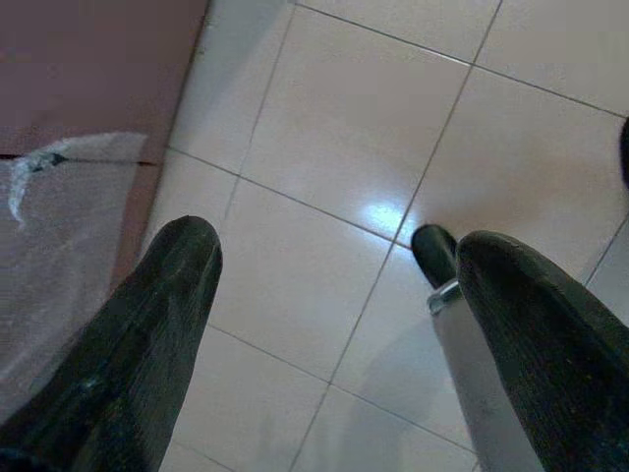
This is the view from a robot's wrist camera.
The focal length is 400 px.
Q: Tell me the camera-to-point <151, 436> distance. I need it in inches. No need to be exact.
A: around 3 inches
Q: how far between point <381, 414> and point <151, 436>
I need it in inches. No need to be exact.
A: around 29 inches
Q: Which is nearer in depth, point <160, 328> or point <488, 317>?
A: point <160, 328>
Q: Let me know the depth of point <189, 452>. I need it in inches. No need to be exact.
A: around 35 inches
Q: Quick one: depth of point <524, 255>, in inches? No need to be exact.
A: around 3 inches
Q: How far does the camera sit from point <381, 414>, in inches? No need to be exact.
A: around 29 inches
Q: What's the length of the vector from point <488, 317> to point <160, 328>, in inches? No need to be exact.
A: around 3 inches
